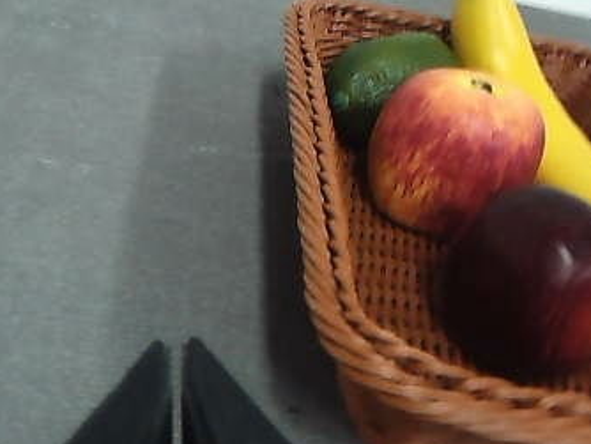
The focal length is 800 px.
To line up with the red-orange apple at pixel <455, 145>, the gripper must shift right.
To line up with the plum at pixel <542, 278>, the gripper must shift right.
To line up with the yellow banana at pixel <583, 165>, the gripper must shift right.
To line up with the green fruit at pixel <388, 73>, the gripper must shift right.
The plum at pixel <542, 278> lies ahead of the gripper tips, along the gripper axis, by 13.4 cm.
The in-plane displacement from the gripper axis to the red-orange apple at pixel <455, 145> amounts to 11.1 cm right and 3.3 cm down.
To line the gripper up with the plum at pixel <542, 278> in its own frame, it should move 12.0 cm right and 5.6 cm down.
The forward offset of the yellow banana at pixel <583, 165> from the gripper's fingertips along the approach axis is 23.0 cm.
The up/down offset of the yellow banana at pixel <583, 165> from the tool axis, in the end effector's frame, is 5.2 cm down.
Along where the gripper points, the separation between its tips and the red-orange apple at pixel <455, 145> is 20.2 cm.
